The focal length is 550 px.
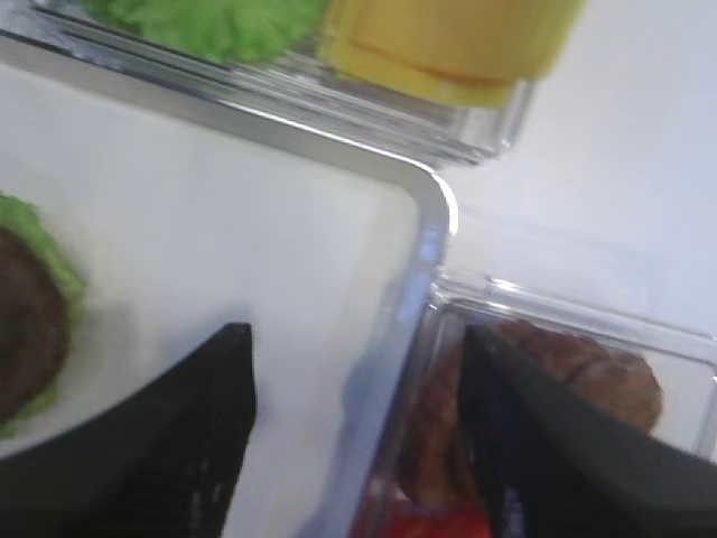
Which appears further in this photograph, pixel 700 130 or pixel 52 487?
pixel 700 130

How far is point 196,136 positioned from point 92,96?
50 millimetres

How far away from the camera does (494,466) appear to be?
9.9 centimetres

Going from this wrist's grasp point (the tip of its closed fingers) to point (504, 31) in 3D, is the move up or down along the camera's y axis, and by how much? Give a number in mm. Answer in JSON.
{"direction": "up", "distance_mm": 111}

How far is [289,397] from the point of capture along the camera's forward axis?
0.884 feet

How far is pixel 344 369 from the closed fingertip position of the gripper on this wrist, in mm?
153

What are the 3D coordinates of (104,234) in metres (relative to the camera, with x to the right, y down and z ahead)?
(-0.122, -0.008, 0.261)

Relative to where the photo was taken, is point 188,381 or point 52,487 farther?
point 188,381

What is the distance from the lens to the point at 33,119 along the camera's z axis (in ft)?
0.844

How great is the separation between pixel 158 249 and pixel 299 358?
0.086m

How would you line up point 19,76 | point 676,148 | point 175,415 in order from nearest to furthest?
point 175,415, point 19,76, point 676,148

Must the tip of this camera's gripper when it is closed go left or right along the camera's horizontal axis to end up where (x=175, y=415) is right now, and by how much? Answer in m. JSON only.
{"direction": "left", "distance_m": 0.026}

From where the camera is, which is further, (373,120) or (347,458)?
(347,458)

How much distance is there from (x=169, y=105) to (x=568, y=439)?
239 mm

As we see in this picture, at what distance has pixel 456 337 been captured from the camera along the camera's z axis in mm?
237

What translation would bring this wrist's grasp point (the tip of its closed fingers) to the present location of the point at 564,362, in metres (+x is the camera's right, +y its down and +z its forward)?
(0.082, 0.019, 0.100)

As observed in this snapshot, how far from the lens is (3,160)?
25.6 cm

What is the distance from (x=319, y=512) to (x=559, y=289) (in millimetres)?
164

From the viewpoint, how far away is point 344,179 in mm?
269

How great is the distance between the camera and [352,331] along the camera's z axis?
271 mm

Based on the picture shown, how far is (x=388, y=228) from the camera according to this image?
271 millimetres

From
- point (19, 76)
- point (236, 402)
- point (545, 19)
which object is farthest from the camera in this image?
point (19, 76)

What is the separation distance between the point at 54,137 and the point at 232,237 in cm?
9.4

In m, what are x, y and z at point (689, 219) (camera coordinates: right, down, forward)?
(0.169, -0.017, 0.285)

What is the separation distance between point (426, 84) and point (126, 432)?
18.5 centimetres

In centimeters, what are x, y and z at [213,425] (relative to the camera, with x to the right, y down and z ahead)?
(-2.5, 2.9, 9.2)

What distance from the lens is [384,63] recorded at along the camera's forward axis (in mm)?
226
